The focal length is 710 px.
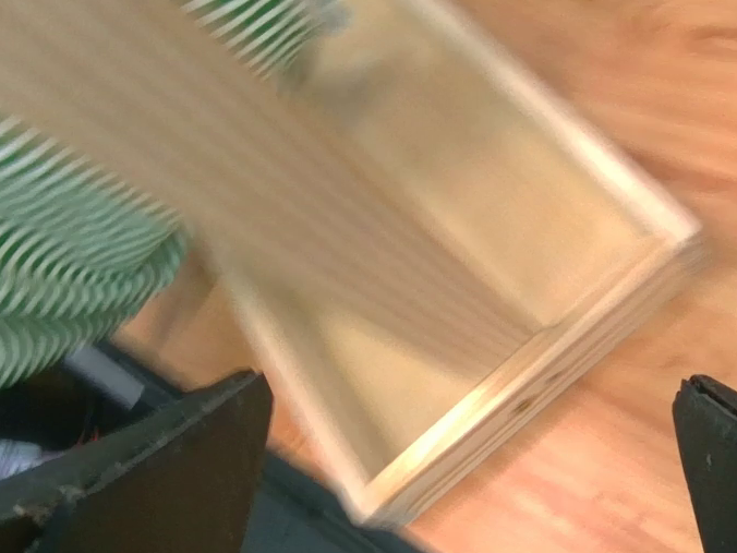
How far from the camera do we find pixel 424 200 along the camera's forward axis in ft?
1.591

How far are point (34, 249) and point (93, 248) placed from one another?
0.033 m

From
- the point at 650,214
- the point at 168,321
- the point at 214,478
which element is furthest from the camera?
the point at 168,321

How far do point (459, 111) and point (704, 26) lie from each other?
0.169m

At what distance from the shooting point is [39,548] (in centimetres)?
7.8

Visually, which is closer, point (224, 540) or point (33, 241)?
point (224, 540)

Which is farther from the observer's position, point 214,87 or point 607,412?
point 607,412

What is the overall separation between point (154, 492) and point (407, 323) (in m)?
0.194

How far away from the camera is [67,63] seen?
0.160 meters

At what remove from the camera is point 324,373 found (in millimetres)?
459

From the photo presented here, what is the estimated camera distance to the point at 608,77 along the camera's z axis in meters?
0.450

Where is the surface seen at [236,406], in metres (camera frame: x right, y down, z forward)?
(-0.024, 0.024, 0.135)

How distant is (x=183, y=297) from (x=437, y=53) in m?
0.271

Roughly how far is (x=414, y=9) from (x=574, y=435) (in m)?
0.306

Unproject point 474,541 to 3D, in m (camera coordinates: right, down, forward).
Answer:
(0.061, 0.152, 0.392)

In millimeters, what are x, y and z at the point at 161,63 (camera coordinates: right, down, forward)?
(-46, -48, 169)

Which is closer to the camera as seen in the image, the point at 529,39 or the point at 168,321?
the point at 529,39

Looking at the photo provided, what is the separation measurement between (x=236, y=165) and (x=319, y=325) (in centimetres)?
30.3

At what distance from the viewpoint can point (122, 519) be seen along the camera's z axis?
0.094 metres

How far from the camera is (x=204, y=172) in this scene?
19.4 cm

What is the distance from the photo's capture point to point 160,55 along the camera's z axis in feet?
0.552

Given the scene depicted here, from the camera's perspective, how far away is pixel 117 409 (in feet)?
1.851

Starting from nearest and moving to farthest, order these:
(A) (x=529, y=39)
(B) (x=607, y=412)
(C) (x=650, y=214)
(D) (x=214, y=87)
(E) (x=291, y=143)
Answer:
1. (D) (x=214, y=87)
2. (E) (x=291, y=143)
3. (C) (x=650, y=214)
4. (B) (x=607, y=412)
5. (A) (x=529, y=39)
